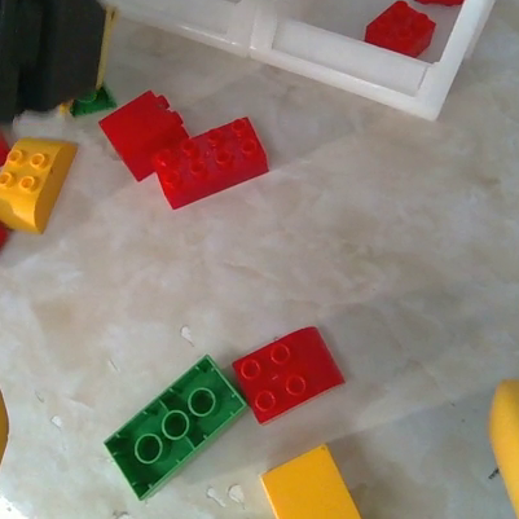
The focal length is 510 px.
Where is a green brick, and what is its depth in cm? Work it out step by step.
Location: (196, 409)
Edges: (123, 472), (228, 382)
Apparent size = sqrt((228 - 123)^2 + (472 - 382)^2) = 138 px
True size ≈ 6.3 cm
Distance from the camera = focal length * true size / apparent size = 510 * 6.3 / 138 = 23.3 cm
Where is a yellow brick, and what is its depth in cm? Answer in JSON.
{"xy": [304, 489], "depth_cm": 21.3}
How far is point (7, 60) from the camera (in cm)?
16.2
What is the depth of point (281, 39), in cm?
30.4
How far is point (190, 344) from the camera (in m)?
0.276
